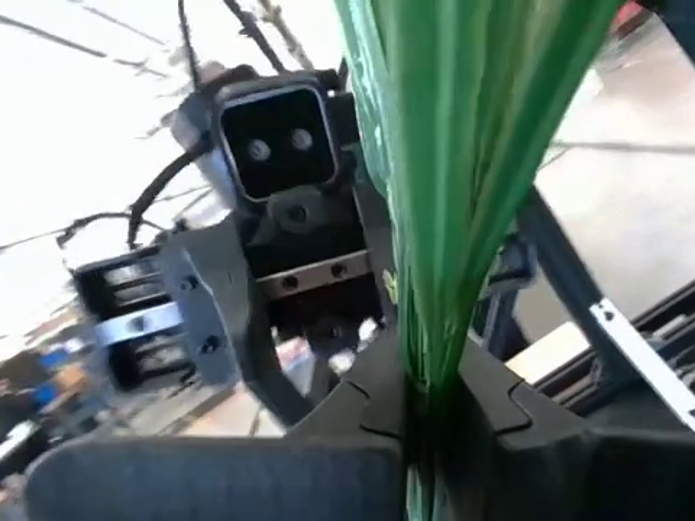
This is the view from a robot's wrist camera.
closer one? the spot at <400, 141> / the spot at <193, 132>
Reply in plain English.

Comparing the spot at <400, 141> and the spot at <193, 132>, the smaller distance from the camera belongs to the spot at <400, 141>.

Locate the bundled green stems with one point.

<422, 368>

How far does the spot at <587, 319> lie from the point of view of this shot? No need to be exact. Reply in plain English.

The z-distance from the camera to the spot at <587, 319> is 0.51m.

